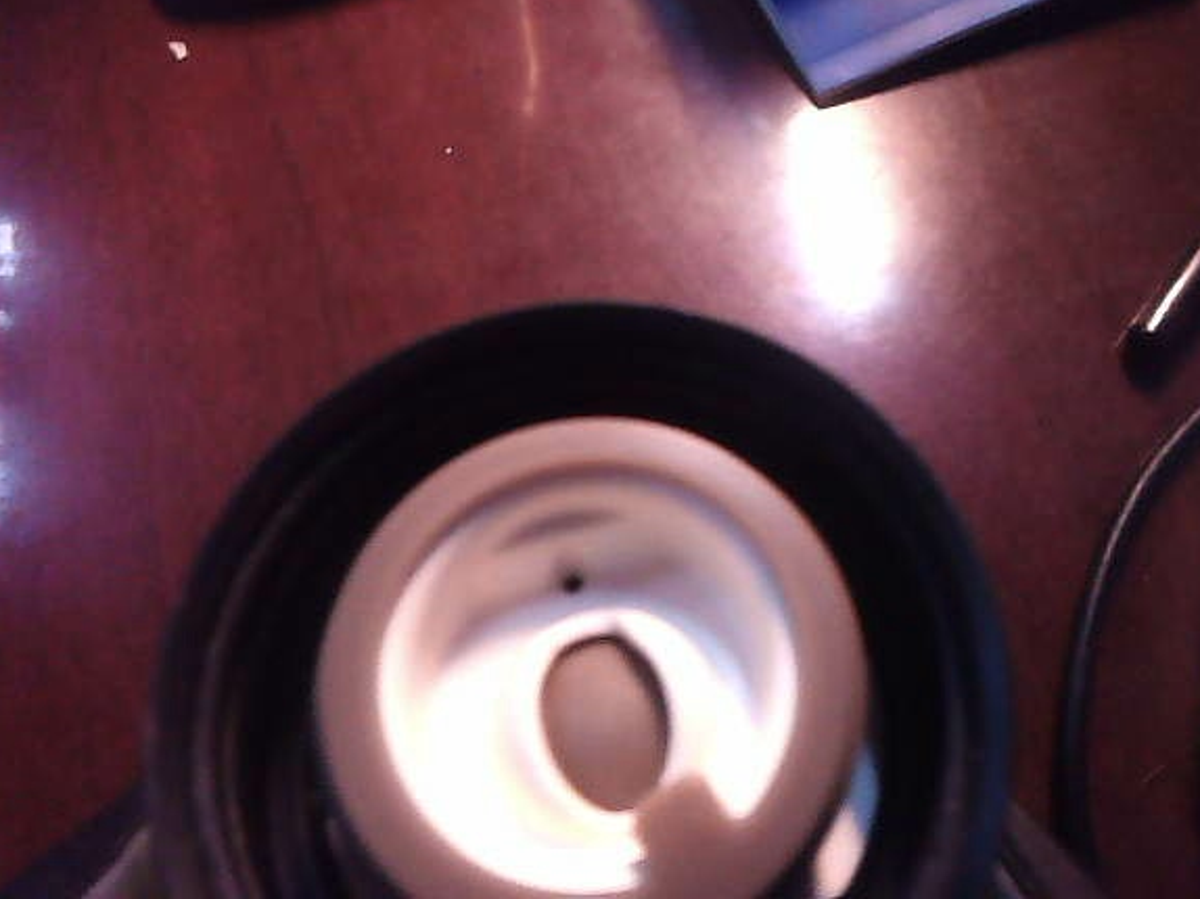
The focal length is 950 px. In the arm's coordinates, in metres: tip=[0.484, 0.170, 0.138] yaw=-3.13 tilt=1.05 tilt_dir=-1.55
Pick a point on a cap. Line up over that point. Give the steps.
Cap: at (586, 651)
Spot straight below the gripper: (573, 764)
Gap right in the image ≈ 0.004 m
Gap up in the image ≈ 0.005 m
Image right, in the arm's axes = (cos(yaw), sin(yaw)) = (cos(-3.13), sin(-3.13)) = (-1.000, -0.012)
Image up, in the arm's axes = (-sin(yaw), cos(yaw)) = (0.012, -1.000)
Move = gap right · image right + gap up · image up = 0.004 · (-1.000, -0.012) + 0.005 · (0.012, -1.000) = (-0.004, -0.005) m
Goal = tip + move = (0.484, 0.170) + (-0.004, -0.005) = (0.480, 0.165) m
Distance to move = √((-0.004)² + (-0.005)²) = 0.006 m
Already lined up (within 0.02 m)? 0.006 < 0.02, so yes
